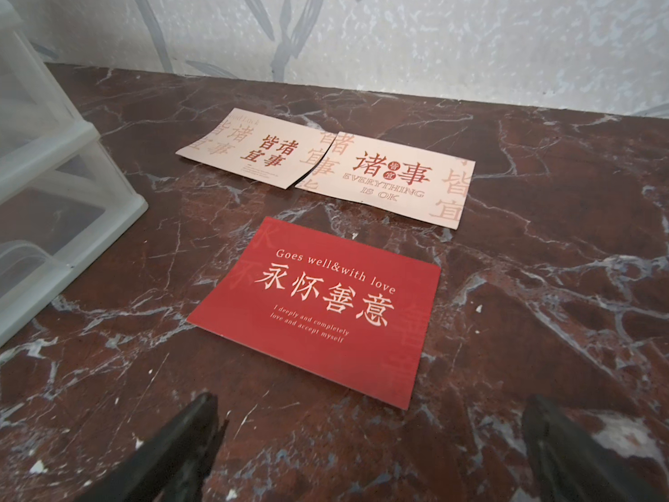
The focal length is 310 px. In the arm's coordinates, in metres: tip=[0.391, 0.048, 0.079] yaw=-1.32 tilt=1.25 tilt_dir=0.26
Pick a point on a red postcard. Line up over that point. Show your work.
Red postcard: at (319, 308)
Going straight down, the gripper lands at: (373, 460)
Gap right in the picture ≈ -0.035 m
Gap up in the picture ≈ 0.078 m
Picture right, in the arm's axes = (cos(yaw), sin(yaw)) = (cos(-1.32), sin(-1.32)) = (0.248, -0.969)
Picture up, in the arm's axes = (-sin(yaw), cos(yaw)) = (0.969, 0.248)
Move = gap right · picture right + gap up · picture up = -0.035 · (0.248, -0.969) + 0.078 · (0.969, 0.248) = (0.067, 0.053) m
Goal = tip + move = (0.391, 0.048) + (0.067, 0.053) = (0.458, 0.101) m
Distance to move = √(0.067² + 0.053²) = 0.085 m
Lined up before the move (within 0.02 m)? 0.085 ≥ 0.02, so no
